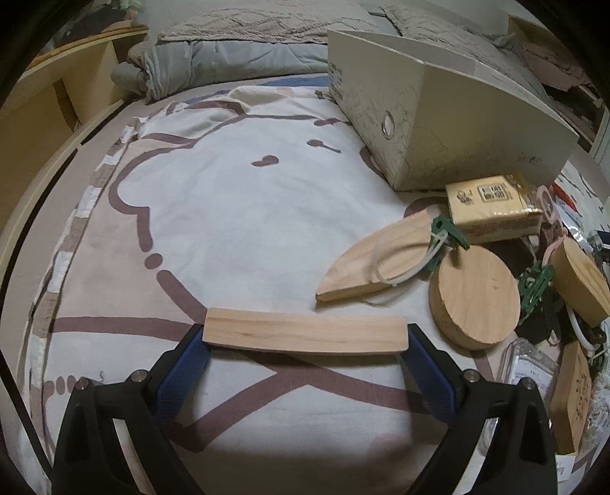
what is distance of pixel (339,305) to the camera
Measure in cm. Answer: 12.5 centimeters
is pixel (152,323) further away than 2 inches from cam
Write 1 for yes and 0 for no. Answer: 1
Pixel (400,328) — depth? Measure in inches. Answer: 3.9 inches
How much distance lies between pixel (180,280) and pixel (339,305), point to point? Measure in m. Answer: 0.096 meters
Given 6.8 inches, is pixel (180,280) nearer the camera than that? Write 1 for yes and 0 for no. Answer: 1
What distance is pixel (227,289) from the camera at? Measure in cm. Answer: 12.8 centimeters
